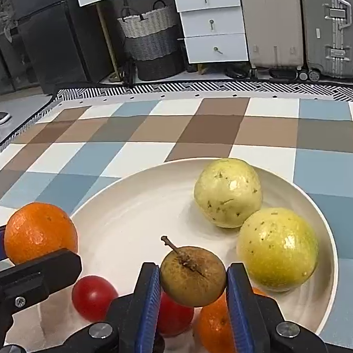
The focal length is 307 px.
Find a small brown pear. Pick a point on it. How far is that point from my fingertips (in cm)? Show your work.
Where the fingertips would meet: pixel (194, 282), depth ≈ 12.9 cm
Small brown pear: pixel (192, 275), depth ≈ 11.8 cm
Ahead = object depth − fingertip depth = 11.8 − 12.9 = -1.1 cm
Right of the fingertips ≈ -0.1 cm
Down from the fingertips ≈ -0.6 cm
Total distance = √(ahead² + right² + down²) = √((-1.1)² + (-0.1)² + (-0.6)²) = 1.3 cm
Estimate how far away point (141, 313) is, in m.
0.089
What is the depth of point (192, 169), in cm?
28.4
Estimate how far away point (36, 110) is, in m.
2.032
